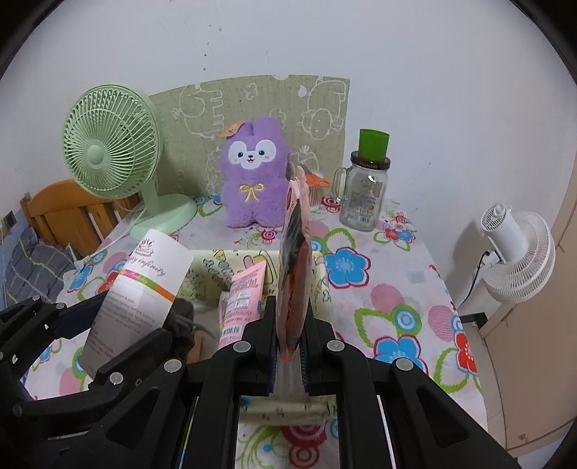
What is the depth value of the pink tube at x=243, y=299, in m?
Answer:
0.183 m
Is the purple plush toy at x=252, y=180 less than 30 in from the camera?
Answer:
yes
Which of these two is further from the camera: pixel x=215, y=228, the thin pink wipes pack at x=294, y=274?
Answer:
pixel x=215, y=228
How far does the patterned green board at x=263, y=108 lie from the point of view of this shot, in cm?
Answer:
40.0 cm
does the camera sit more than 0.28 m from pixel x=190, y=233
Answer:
yes
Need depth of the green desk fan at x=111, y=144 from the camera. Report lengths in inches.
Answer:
9.1 in
